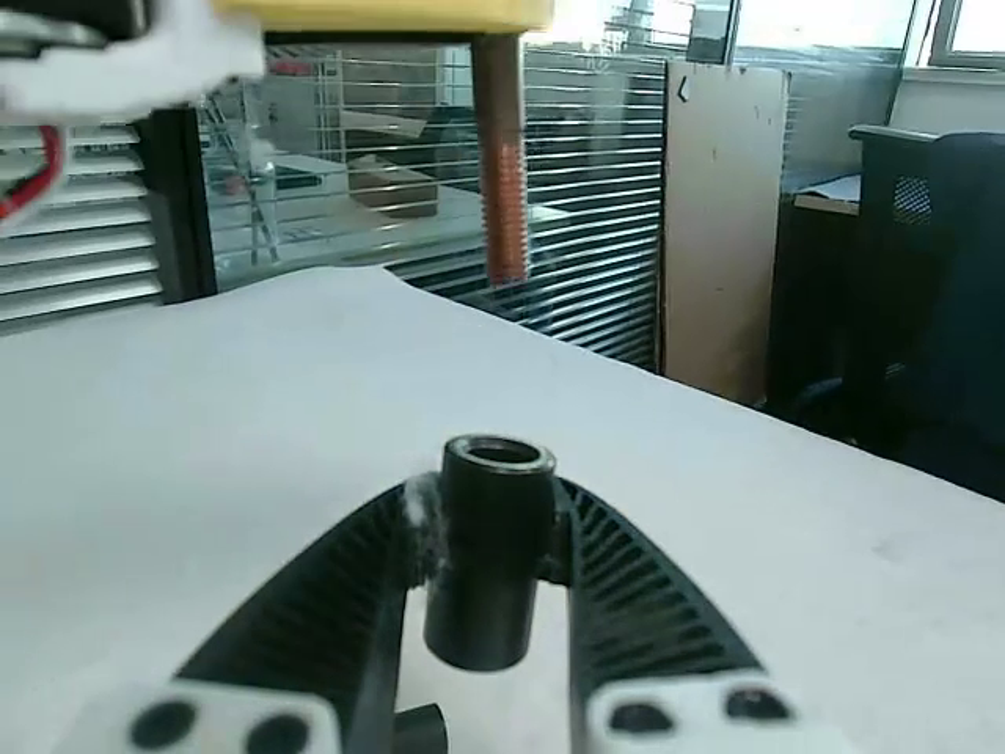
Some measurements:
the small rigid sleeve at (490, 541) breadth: 0.8 inches
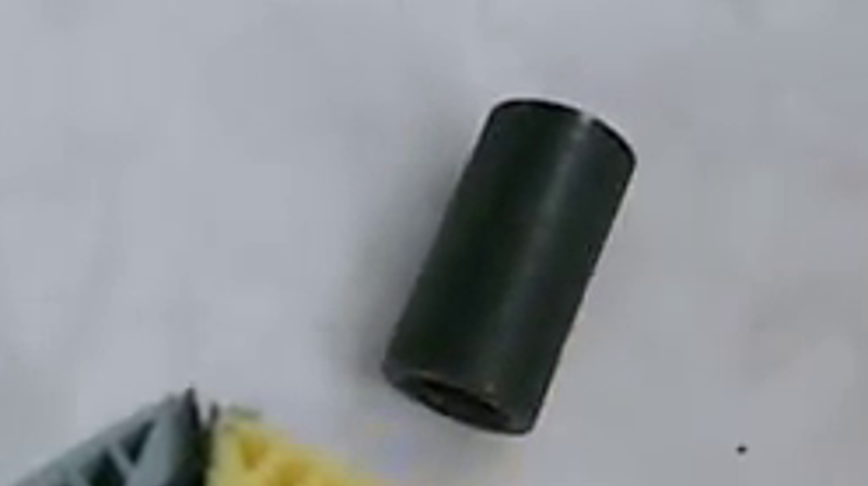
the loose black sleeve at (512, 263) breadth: 0.7 inches
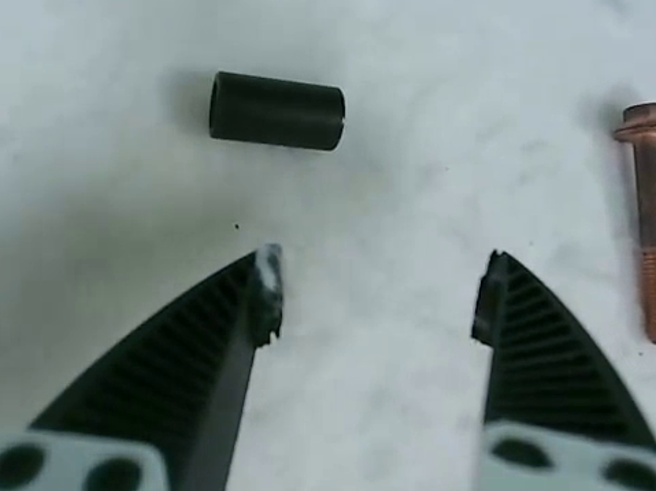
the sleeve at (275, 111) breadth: 0.7 inches
